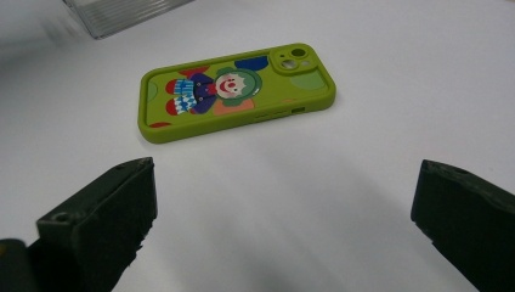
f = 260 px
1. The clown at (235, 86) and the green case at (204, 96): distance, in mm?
It's about 25 millimetres.
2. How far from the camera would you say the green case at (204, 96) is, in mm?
It's 205 millimetres away.
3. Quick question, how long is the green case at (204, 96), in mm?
Probably 149 millimetres.
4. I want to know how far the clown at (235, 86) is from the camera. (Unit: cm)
The depth is 21.0 centimetres.
